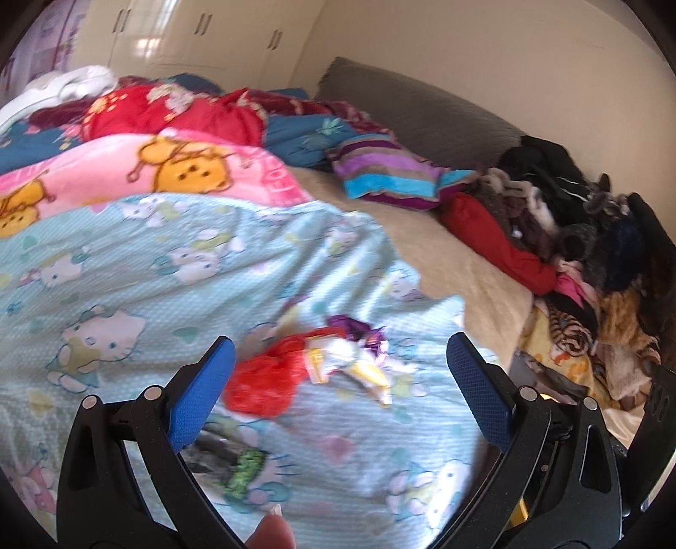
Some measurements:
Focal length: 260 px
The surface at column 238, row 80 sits 198.1 cm from the camera.
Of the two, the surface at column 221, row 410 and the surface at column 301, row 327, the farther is the surface at column 301, row 327.
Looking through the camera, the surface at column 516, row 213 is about 75.1 cm away.
